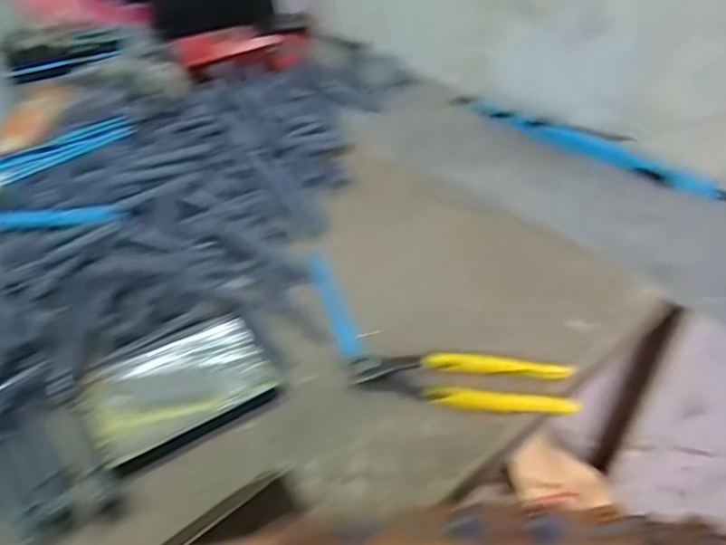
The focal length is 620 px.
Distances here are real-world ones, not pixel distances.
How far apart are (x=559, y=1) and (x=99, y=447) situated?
653mm

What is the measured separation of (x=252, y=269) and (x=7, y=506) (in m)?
0.256

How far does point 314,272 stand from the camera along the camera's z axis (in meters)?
0.560

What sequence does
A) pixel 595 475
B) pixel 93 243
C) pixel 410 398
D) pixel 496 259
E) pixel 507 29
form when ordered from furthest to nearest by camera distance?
pixel 595 475
pixel 507 29
pixel 496 259
pixel 93 243
pixel 410 398

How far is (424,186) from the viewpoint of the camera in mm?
632

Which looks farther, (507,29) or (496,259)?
(507,29)

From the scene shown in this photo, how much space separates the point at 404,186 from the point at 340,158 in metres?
0.085

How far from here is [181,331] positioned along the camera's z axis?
49.4cm

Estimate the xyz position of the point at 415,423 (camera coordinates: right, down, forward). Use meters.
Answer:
(0.038, 0.109, 0.448)

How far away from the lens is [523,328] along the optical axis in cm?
57.4

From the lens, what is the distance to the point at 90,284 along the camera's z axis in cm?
50.0

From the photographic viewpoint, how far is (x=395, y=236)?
2.109 ft

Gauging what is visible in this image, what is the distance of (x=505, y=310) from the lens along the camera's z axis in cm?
58.5

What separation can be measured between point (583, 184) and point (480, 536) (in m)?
0.594

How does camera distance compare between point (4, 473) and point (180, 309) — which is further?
point (180, 309)

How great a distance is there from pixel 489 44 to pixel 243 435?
23.63 inches

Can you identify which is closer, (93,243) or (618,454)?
(93,243)

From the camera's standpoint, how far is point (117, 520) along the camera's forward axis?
38.6cm

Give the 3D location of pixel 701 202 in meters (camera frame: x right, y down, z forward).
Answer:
(0.362, -0.075, 0.662)

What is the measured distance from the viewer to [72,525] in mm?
378

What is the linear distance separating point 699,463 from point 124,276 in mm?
770

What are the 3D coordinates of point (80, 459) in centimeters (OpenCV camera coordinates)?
(-18.8, 12.4, 40.9)

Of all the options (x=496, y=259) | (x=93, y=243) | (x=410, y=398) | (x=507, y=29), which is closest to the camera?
(x=410, y=398)
